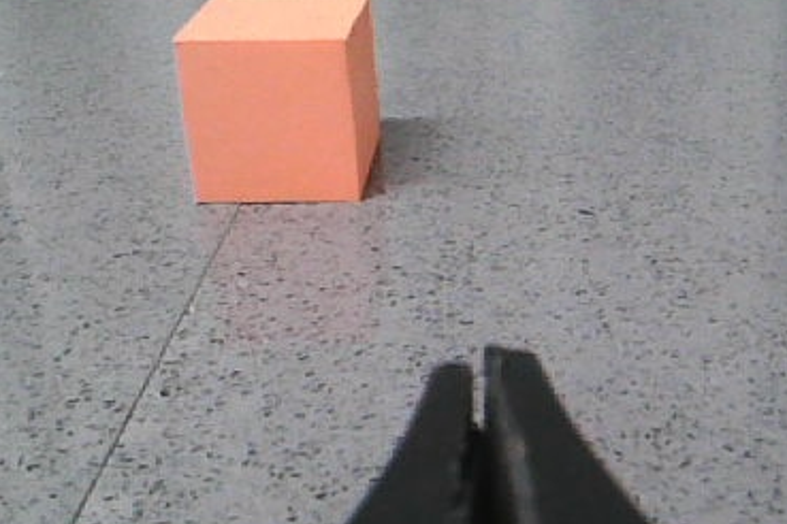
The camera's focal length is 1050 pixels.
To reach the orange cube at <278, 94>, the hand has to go left.
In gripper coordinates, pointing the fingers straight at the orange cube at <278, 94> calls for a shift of 7.0 centimetres to the left and 4.0 centimetres down.
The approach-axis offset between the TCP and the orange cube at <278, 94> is 25.0 centimetres.
